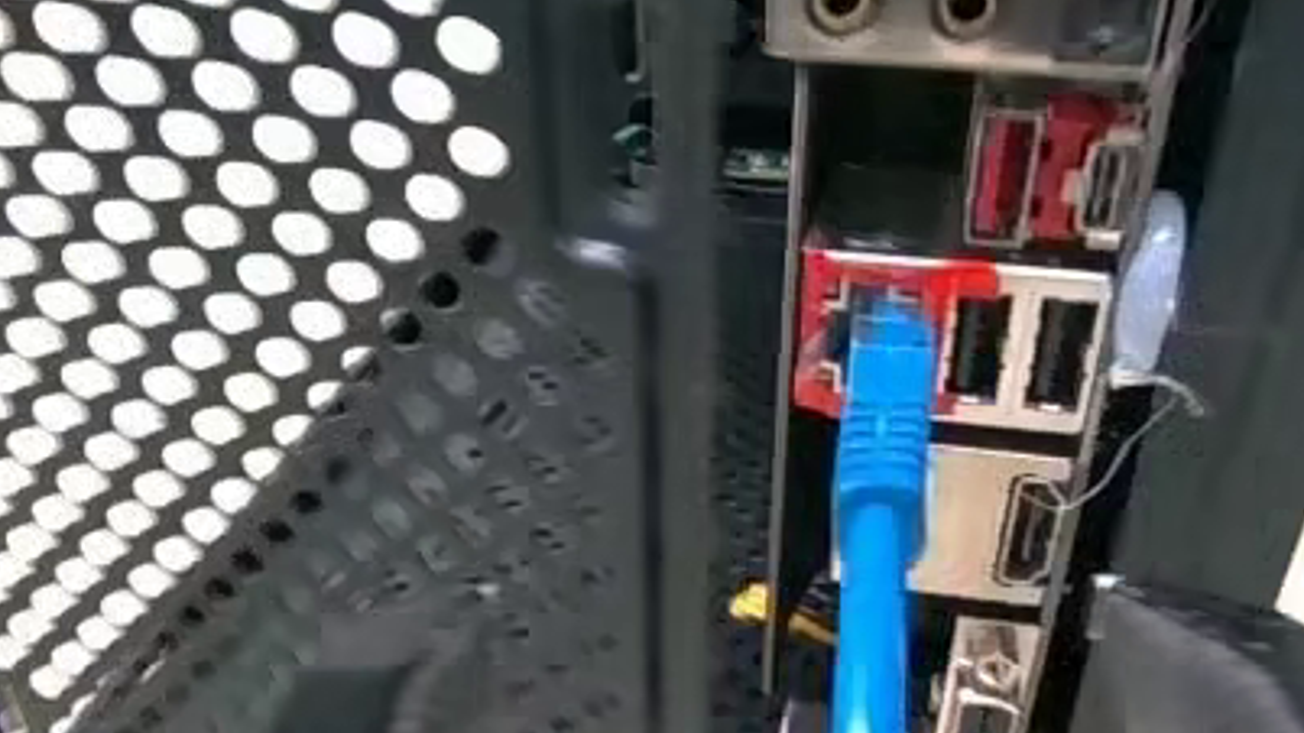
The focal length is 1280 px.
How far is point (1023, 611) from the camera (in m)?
0.16
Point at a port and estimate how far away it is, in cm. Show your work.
Location: (1055, 387)
Endpoints: (1052, 409), (1071, 300)
Apparent span = √((1071 − 1052)² + (409 − 300)²) = 111 px
Real span ≈ 1.2 cm
Distance from the camera = focal length × real span / apparent span = 1280 × 1.2 / 111 = 13.8 cm
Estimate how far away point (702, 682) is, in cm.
17.3
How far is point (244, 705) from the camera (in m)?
0.19
